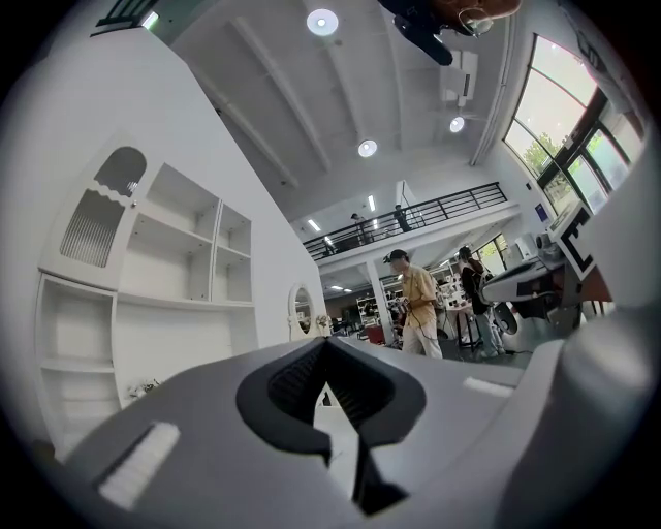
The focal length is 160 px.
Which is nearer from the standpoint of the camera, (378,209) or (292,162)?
(292,162)

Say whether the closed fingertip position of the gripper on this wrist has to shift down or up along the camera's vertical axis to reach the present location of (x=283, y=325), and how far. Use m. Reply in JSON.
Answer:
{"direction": "down", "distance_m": 0.602}

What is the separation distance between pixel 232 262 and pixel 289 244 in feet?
4.004

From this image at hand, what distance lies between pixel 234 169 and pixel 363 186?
5054mm

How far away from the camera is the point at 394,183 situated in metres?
5.440

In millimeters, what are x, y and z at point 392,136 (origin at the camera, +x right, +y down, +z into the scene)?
(2382, -4538, 4528)

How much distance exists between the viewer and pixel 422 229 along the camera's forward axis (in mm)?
4268

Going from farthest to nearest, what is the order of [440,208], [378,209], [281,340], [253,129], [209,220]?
[378,209], [440,208], [253,129], [281,340], [209,220]

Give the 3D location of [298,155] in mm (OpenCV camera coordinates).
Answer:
(-1028, -3804, 4914)

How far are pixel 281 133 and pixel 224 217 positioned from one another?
498.4cm

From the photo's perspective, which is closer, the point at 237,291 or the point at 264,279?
the point at 237,291

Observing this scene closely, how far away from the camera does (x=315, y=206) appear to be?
5849 mm

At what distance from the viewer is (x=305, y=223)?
6.257 metres

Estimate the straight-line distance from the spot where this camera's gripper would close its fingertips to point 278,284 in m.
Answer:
1.608

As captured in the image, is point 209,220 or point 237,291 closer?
point 209,220

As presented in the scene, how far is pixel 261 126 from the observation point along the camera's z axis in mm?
3707

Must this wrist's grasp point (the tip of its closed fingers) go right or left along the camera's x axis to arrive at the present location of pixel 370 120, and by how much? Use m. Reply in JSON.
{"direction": "right", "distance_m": 1.386}

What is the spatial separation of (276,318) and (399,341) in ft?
12.083

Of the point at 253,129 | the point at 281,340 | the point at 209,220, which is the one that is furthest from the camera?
the point at 253,129

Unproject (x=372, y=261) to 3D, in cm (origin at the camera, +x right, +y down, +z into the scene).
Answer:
(134.6, 2.3, 457.2)

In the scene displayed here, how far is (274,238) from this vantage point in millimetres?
1820

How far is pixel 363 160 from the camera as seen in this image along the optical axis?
549.7cm

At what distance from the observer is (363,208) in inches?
232.24

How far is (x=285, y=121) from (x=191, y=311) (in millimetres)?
5573

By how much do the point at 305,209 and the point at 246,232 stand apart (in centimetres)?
523.0

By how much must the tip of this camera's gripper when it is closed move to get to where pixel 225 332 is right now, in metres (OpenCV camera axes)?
(-0.676, 0.414, 0.751)

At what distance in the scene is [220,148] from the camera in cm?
116.8
